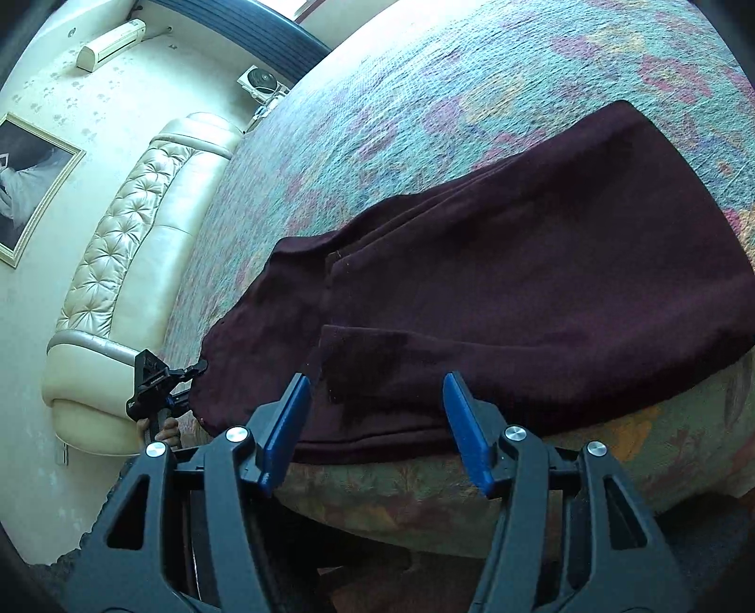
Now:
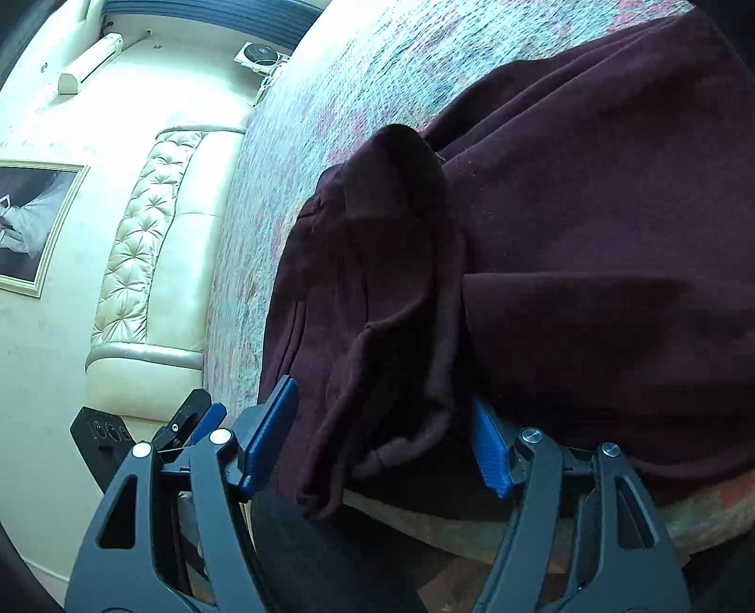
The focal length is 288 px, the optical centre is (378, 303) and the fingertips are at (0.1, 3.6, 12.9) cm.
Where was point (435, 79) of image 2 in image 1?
[362, 187]
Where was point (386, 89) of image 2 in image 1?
[334, 182]
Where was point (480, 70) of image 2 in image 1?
[387, 189]
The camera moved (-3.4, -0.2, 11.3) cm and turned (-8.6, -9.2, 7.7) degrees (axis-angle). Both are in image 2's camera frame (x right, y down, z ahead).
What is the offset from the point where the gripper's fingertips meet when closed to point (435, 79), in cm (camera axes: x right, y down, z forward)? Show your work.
In image 1: (362, 187)
Lens distortion: too large to triangulate
Depth by eye ≈ 16.6 cm
Right of the camera ≈ 4.3 cm
Down from the camera ≈ -17.1 cm
Offset = (right, down, depth) - fingertips = (4.3, -17.1, 16.6) - (0.1, 3.6, 12.9) = (4.2, -20.7, 3.7) cm
Between the fingers? no
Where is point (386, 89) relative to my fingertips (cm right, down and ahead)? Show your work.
In image 1: (334, 182)
Lens distortion: too large to triangulate
Depth by eye ≈ 22.0 cm
Right of the camera ≈ 0.8 cm
Down from the camera ≈ -20.7 cm
Offset = (right, down, depth) - fingertips = (0.8, -20.7, 22.0) - (0.1, 3.6, 12.9) = (0.7, -24.3, 9.1) cm
Between the fingers? no
